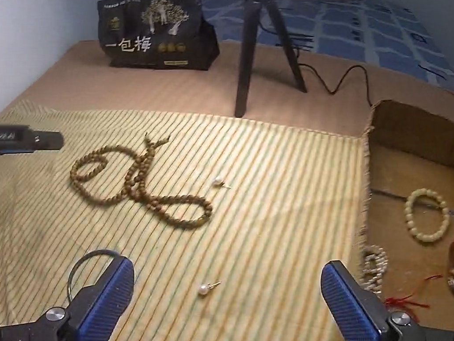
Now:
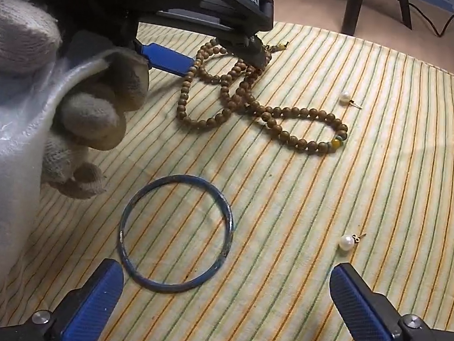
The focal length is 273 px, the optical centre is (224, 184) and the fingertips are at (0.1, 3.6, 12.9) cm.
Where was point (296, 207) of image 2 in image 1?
[172, 267]
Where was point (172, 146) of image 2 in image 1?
[98, 230]
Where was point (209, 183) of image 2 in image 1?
[120, 254]
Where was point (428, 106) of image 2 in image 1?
[294, 174]
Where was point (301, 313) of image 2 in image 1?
[176, 334]
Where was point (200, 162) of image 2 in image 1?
[115, 240]
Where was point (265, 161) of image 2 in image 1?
[154, 237]
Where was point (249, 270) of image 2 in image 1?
[143, 308]
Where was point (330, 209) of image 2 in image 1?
[195, 267]
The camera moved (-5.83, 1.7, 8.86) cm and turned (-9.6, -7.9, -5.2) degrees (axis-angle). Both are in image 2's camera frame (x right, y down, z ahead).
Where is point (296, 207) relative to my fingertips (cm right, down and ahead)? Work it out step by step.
Match in image 1: (172, 267)
Lens distortion: small
Without the rotation = (172, 267) rotated by (9.6, 7.9, 5.2) degrees = (206, 215)
Disparity in x = 206 − 296 = -90 px
Pixels from centre = 206 − 224 = -18 px
Depth = (focal length × move right − pixels from centre × move ahead) / disparity = (273 × (-5.83) − (-18) × 8.86) / (-90) = (-1591.59 − (-159.48)) / (-90) = -1432.11 / (-90) = 15.9 cm
Right of the camera ≈ 4.4 cm
Down from the camera ≈ 1.4 cm
Offset = (right, down, depth) − fingertips = (4.4, 1.4, 15.9) − (0.1, 3.6, 12.9) = (4.3, -2.2, 3.0) cm
Would the fingertips close on that exact spot? no
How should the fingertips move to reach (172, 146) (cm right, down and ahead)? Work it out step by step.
Match in image 1: (98, 230)
Lens distortion: too large to triangulate
Depth by eye ≈ 18.8 cm
Right of the camera = (x − centre x) × depth / focal length = (172 − 224) × 18.8 / 273 = -3.6 cm
Down from the camera = (y − centre y) × depth / focal length = (146 − 184) × 18.8 / 273 = -2.6 cm
Offset = (right, down, depth) − fingertips = (-3.6, -2.6, 18.8) − (0.1, 3.6, 12.9) = (-3.7, -6.2, 5.9) cm
Would the fingertips close on that exact spot? no
